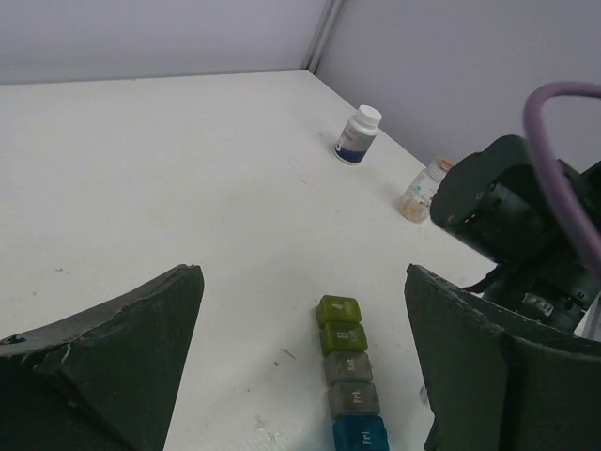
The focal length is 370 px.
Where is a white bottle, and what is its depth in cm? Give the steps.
Position in the image: (360, 132)
Edge pixels: (344, 162), (372, 108)
Apparent span = sqrt((372 - 344)**2 + (162 - 108)**2) = 61 px
Physical span ~ 9.4 cm
Distance = focal length * physical span / apparent span = 370 * 9.4 / 61 = 57.0 cm
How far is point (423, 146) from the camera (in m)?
0.743
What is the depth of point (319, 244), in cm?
45.7
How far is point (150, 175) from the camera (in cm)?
43.4
